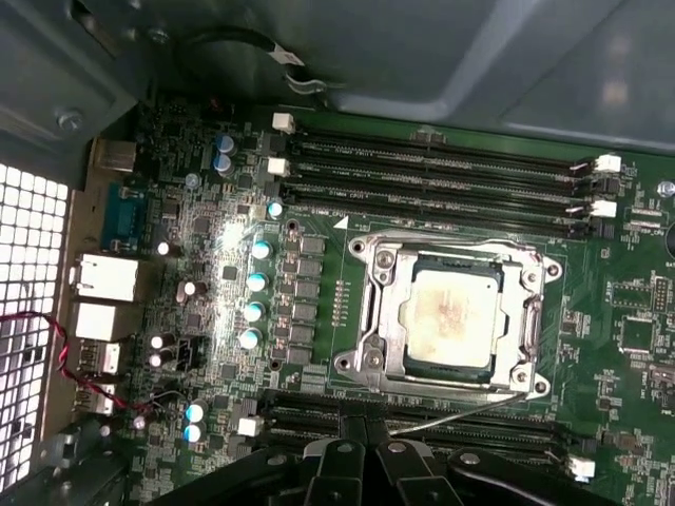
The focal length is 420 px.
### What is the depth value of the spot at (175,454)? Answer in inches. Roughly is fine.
About 8 in.

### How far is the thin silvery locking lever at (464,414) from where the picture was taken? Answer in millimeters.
It's about 194 mm away.

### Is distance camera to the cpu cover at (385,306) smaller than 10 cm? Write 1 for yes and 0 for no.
0

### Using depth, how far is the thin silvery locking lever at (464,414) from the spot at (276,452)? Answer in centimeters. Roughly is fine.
Looks like 12 cm.

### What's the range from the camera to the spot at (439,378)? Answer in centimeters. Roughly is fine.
20 cm from the camera.

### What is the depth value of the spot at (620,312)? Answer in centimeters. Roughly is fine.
20 cm from the camera.

